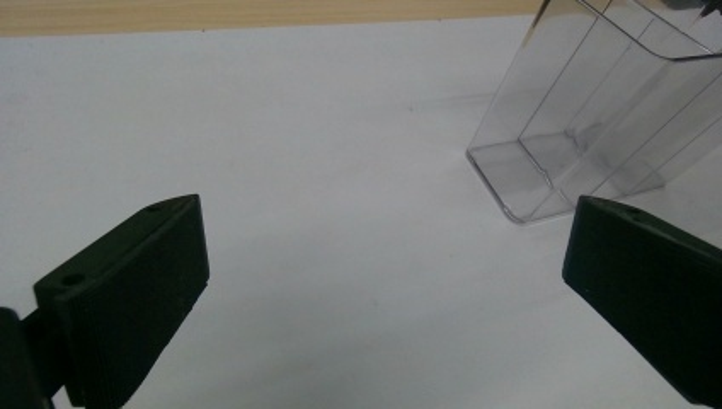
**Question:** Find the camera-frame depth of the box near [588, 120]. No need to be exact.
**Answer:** 148 mm

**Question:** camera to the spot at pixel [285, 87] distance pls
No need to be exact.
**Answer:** 243 mm

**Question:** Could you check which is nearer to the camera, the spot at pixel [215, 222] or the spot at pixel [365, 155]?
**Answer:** The spot at pixel [215, 222]

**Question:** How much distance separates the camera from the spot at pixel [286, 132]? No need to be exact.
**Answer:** 220 mm

